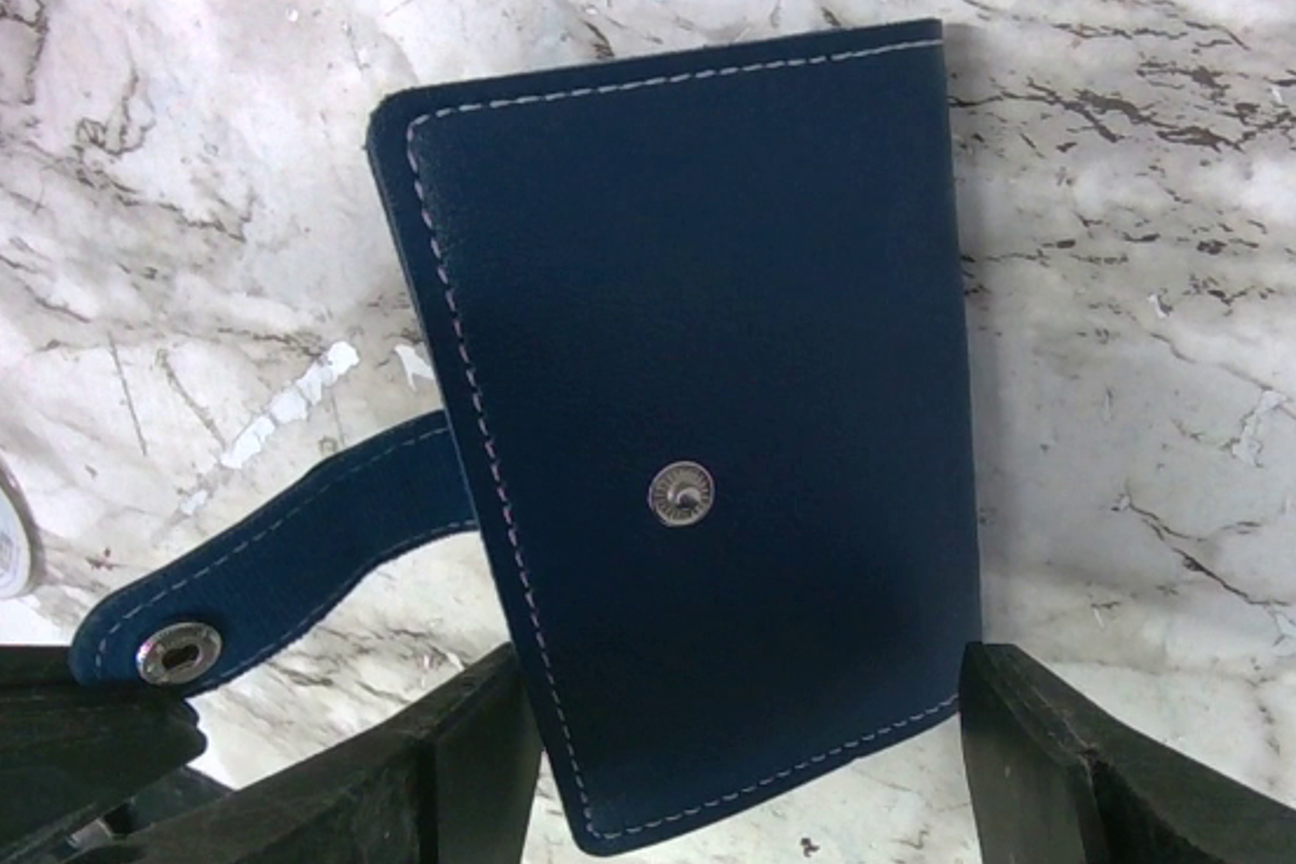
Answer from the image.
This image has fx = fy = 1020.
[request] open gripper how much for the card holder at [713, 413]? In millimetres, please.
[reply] Best guess: 71mm.
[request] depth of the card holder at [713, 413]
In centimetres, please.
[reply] It's roughly 13.0cm from the lens.
